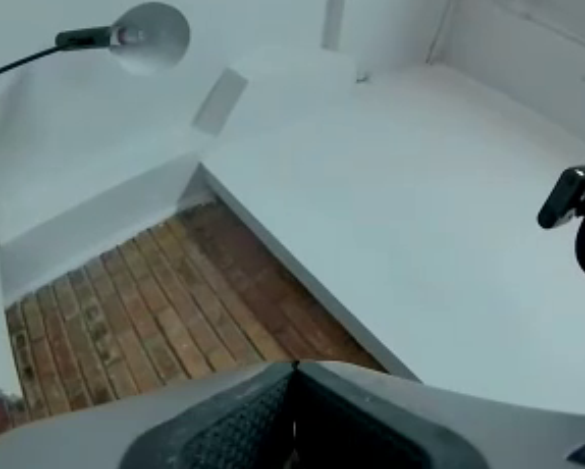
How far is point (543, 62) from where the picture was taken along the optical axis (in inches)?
45.33

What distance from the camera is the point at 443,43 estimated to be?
1.463 meters

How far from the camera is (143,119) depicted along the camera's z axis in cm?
83.2

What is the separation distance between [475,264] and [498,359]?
0.249 m

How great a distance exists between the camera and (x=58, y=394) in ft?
1.907

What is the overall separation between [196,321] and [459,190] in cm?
85.7

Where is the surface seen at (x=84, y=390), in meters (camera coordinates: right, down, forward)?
(-0.481, 0.372, 0.599)

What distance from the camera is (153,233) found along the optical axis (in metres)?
0.905

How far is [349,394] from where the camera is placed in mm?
81

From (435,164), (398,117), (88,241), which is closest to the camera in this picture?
(88,241)

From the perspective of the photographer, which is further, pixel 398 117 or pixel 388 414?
pixel 398 117

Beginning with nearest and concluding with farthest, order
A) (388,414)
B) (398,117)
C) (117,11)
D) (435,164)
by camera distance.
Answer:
(388,414) < (117,11) < (435,164) < (398,117)

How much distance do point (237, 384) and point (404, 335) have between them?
0.606 meters

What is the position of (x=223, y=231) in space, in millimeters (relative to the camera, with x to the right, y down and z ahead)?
(-212, -8, 926)

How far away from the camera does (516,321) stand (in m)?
0.633

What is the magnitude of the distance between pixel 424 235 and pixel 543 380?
1.481 ft

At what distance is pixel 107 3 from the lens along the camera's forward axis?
0.550 m

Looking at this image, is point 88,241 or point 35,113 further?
point 88,241

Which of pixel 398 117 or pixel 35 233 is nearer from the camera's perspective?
pixel 35 233

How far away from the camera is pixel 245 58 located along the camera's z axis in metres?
0.923

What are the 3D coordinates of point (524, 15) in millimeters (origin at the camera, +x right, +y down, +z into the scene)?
(1174, -1075, 1101)

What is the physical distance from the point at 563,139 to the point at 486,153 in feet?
2.028

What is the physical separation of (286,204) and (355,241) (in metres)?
0.210
